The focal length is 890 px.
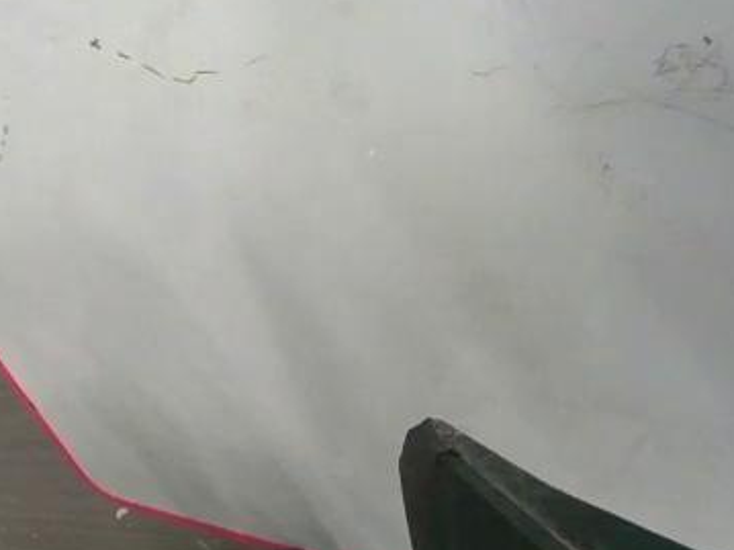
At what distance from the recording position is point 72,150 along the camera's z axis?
0.287 meters

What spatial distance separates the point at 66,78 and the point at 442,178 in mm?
121

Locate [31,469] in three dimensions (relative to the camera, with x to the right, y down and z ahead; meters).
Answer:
(-0.221, 0.129, 0.551)

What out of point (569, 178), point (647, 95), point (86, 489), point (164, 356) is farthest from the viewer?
point (86, 489)

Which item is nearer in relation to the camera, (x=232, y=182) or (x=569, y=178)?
(x=569, y=178)

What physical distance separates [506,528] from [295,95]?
152mm

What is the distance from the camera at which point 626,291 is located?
0.231 m

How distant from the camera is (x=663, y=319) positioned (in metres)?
0.232

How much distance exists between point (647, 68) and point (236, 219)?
129mm

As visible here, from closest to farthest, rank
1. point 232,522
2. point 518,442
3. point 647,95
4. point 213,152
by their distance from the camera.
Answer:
1. point 647,95
2. point 213,152
3. point 518,442
4. point 232,522

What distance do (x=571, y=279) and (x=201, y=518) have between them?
0.272m

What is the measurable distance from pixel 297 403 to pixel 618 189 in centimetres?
15.7

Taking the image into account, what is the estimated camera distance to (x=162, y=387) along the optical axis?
0.371 metres

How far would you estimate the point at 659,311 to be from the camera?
230 mm

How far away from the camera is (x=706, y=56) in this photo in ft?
0.608

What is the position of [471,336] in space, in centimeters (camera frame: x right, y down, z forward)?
(2.9, 1.8, 26.5)

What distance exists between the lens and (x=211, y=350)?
334 mm

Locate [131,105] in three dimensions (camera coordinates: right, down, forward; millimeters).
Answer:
(-71, -51, 261)

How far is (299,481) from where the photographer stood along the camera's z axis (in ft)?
1.207

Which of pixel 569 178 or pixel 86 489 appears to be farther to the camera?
pixel 86 489

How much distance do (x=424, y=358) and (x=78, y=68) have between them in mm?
138

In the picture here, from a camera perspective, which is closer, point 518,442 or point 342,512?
point 518,442

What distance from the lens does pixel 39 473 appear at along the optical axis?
1.798ft
